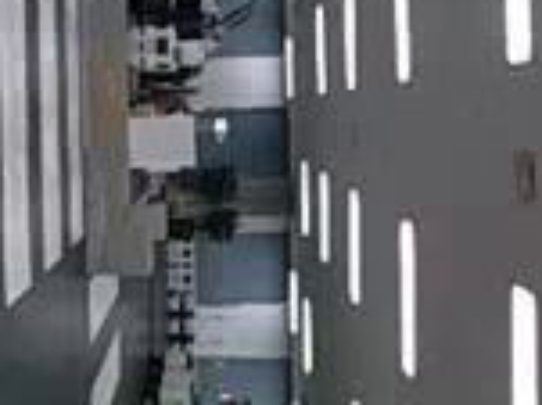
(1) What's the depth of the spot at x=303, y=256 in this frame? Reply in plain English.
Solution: Approximately 13.30 meters.
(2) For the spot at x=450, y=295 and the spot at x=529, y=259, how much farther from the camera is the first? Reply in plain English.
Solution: 1.36 meters behind.
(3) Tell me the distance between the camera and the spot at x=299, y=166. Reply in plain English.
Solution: Roughly 13.78 meters from the viewpoint.
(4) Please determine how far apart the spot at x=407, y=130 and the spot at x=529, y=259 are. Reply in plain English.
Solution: That's roughly 2.46 meters.
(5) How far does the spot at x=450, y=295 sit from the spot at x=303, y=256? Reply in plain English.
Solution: I'd say 7.69 meters.
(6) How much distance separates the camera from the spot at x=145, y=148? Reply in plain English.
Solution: Its depth is about 8.83 meters.
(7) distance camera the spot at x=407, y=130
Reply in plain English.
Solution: Close to 6.58 meters.
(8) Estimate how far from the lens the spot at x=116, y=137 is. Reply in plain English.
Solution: 7.39 meters from the camera.
